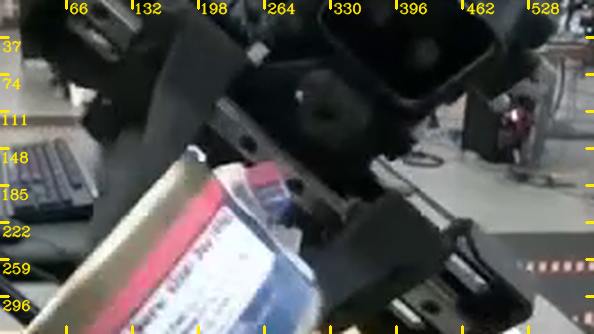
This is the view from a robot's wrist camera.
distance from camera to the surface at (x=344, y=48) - 0.23 metres
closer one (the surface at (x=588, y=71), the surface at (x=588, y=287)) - the surface at (x=588, y=287)
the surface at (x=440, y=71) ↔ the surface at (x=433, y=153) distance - 5.66 metres
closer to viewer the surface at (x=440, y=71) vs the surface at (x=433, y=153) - the surface at (x=440, y=71)
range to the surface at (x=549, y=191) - 5.01 metres
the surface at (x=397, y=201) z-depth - 0.23 metres
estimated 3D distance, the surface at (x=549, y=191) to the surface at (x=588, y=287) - 1.58 metres
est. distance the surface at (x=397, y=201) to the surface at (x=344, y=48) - 0.05 metres
